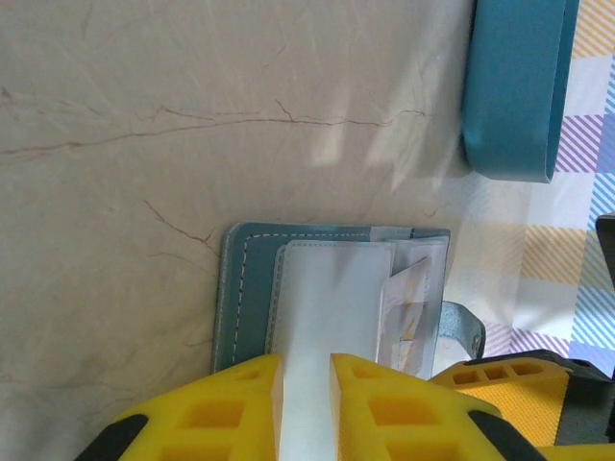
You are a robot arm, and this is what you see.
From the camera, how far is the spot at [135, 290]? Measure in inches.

2.7 in

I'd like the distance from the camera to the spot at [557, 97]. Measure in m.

0.256 m

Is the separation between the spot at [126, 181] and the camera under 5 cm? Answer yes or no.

No

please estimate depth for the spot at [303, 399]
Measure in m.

0.105 m

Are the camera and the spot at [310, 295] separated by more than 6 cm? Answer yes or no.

Yes

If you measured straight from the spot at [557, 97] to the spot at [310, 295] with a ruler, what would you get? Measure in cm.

25.7 cm

